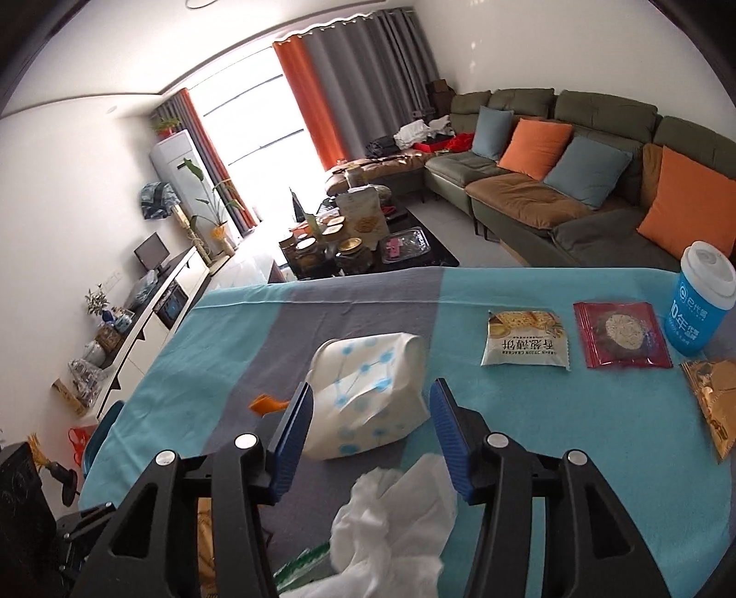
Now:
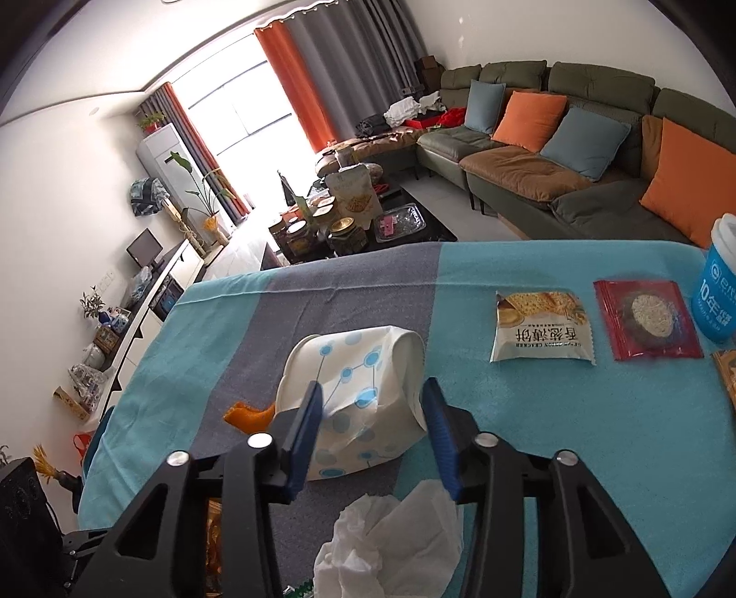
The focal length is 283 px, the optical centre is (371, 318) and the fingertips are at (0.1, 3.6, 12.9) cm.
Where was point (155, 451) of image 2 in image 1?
[171, 439]
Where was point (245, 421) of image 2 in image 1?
[271, 409]
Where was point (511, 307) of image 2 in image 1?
[500, 322]
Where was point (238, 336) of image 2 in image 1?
[260, 339]
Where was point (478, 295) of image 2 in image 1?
[473, 312]
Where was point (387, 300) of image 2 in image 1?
[397, 314]
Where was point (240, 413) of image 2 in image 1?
[266, 403]
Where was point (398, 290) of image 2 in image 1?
[407, 306]
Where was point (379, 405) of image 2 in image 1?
[393, 389]
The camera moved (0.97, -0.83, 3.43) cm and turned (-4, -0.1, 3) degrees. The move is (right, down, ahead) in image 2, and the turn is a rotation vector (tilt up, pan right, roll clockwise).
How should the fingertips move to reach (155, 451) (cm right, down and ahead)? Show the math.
Same point in image 1: (171, 439)
Lens distortion: too large to triangulate
Depth ≈ 17.9 cm
Right of the camera ≈ -19.6 cm
Down from the camera ≈ 12.0 cm
Offset = (right, down, depth) − fingertips = (-19.6, 12.0, 17.9) − (0.1, 3.6, 12.9) = (-19.7, 8.4, 5.0) cm
Between the fingers? no
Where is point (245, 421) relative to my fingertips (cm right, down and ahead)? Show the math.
Same point in image 1: (271, 409)
Lens distortion: too large to triangulate
Depth ≈ 15.0 cm
Right of the camera ≈ -7.6 cm
Down from the camera ≈ 6.2 cm
Offset = (right, down, depth) − fingertips = (-7.6, 6.2, 15.0) − (0.1, 3.6, 12.9) = (-7.7, 2.6, 2.1) cm
Between the fingers? no
